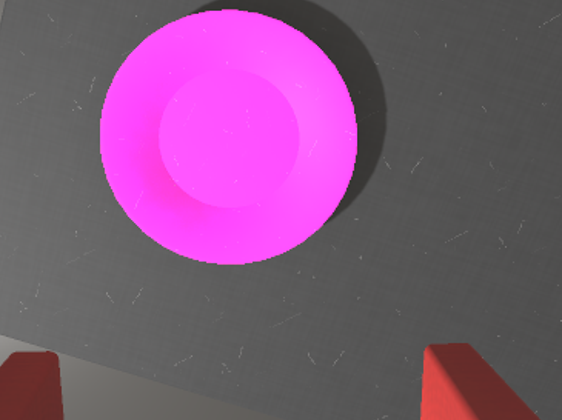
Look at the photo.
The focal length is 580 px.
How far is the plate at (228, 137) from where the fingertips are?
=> 29cm
